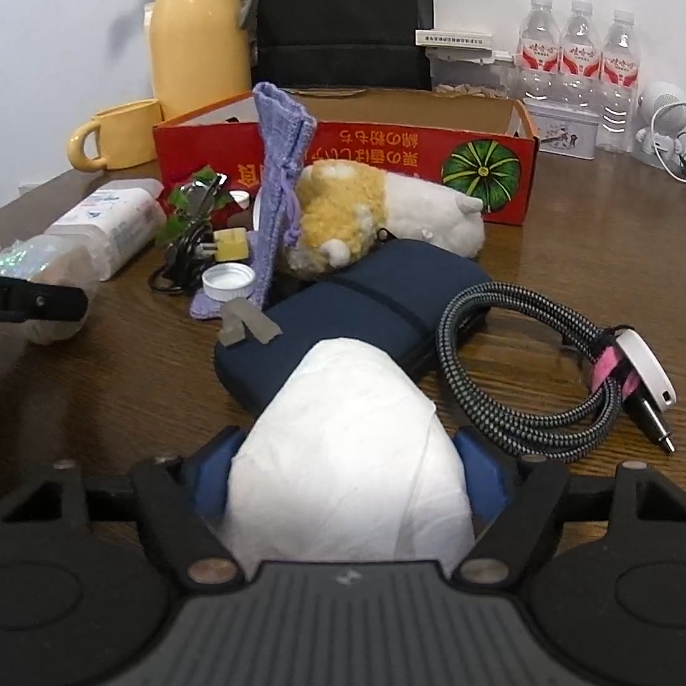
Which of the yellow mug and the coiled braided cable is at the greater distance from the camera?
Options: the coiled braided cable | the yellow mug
the yellow mug
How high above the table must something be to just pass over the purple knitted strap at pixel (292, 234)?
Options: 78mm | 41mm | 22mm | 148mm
78mm
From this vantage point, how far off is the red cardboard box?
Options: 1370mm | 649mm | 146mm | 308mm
308mm
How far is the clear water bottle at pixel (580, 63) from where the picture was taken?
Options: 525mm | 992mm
525mm
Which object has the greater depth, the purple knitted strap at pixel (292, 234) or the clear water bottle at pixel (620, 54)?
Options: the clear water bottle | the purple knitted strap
the clear water bottle
